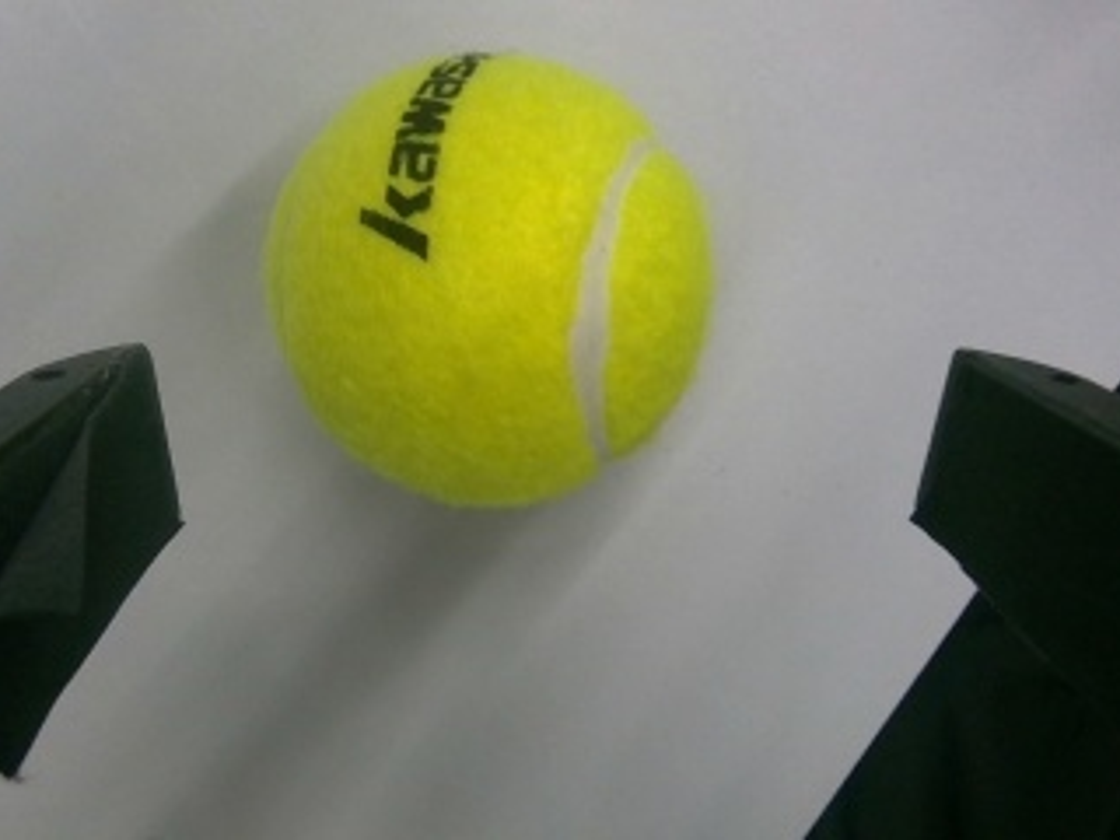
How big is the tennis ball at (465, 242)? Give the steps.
True size ≈ 6.0 cm
Endpoints: (364, 91), (609, 458)
Apparent size = √((609 - 364)² + (458 - 91)²) = 441 px
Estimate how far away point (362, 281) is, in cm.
9.1
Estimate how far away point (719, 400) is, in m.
0.166
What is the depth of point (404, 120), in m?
0.094
